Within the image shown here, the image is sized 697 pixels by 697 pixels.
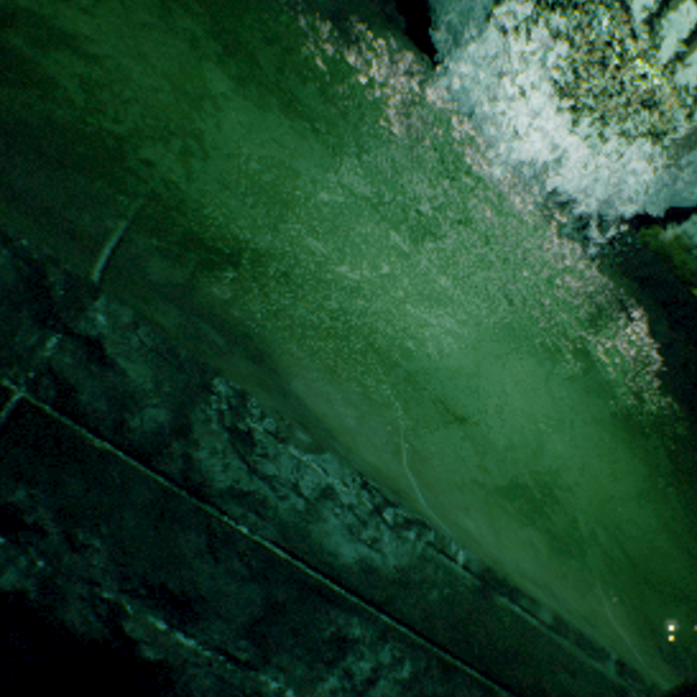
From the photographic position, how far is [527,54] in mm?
5650

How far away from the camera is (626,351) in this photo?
20.2ft

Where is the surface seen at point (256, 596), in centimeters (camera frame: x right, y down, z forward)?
(-19, 54, 178)

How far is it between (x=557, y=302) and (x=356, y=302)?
7.56ft

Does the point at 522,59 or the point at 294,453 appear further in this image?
the point at 522,59

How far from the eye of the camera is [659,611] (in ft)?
12.9

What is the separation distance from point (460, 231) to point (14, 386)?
3872mm

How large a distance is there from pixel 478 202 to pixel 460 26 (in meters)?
1.15

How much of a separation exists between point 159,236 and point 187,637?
1.65m

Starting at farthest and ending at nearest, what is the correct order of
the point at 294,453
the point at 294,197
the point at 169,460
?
the point at 294,197
the point at 294,453
the point at 169,460

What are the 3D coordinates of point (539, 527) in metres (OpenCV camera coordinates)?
(0.87, 0.81, 3.57)

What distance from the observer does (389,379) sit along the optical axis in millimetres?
3465

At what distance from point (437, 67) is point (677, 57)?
5.39 feet

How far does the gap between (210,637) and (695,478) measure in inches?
207

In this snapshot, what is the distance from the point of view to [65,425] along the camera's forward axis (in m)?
1.73

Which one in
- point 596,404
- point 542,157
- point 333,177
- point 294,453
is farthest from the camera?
point 542,157

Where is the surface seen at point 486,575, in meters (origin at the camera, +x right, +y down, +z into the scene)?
(0.43, 0.70, 2.43)

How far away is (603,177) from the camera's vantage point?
5.93 metres

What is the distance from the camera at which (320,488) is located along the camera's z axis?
2151mm

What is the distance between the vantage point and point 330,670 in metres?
1.79

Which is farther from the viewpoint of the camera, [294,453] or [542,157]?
[542,157]

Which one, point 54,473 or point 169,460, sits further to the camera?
point 169,460

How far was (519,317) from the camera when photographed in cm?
534
